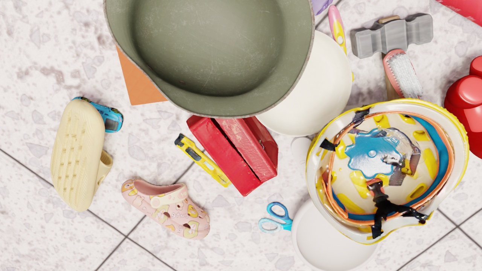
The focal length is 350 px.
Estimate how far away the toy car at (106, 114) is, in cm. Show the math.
Edges: (79, 96), (116, 132)
Physical span across the view ≈ 9.7 cm
Span in pixels = √((116 - 79)² + (132 - 96)²) = 52 px
Depth = focal length · physical span / span in pixels = 350 · 9.7 / 52 = 65.3 cm
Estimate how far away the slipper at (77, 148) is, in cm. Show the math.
Edges: (96, 109), (68, 206)
Physical span across the view ≈ 19.3 cm
Span in pixels = √((96 - 68)² + (206 - 109)²) = 101 px
Depth = focal length · physical span / span in pixels = 350 · 19.3 / 101 = 66.9 cm
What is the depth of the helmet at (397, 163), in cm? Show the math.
Edges: (305, 167), (466, 167)
Physical span across the view ≈ 26.6 cm
Span in pixels = 466 - 305 = 161 px
Depth = focal length · physical span / span in pixels = 350 · 26.6 / 161 = 57.8 cm
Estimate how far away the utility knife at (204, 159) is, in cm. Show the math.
Edges: (177, 137), (231, 184)
Physical span across the view ≈ 14.2 cm
Span in pixels = √((231 - 177)² + (184 - 137)²) = 72 px
Depth = focal length · physical span / span in pixels = 350 · 14.2 / 72 = 69.0 cm
